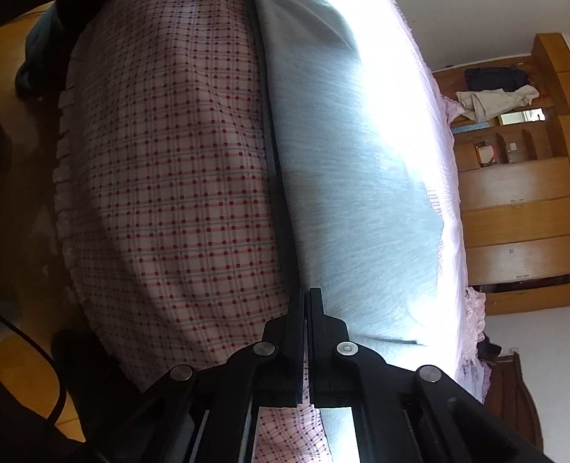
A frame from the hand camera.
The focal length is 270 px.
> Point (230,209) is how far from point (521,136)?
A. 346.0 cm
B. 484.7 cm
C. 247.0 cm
A. 346.0 cm
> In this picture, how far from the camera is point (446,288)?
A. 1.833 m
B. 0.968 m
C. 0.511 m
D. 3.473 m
C. 0.511 m
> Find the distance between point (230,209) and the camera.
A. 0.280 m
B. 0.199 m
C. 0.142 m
C. 0.142 m
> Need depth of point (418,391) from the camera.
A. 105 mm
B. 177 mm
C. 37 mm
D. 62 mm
D. 62 mm
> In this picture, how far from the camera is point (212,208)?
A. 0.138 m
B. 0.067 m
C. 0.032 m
A. 0.138 m
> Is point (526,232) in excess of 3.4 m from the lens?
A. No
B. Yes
A. No
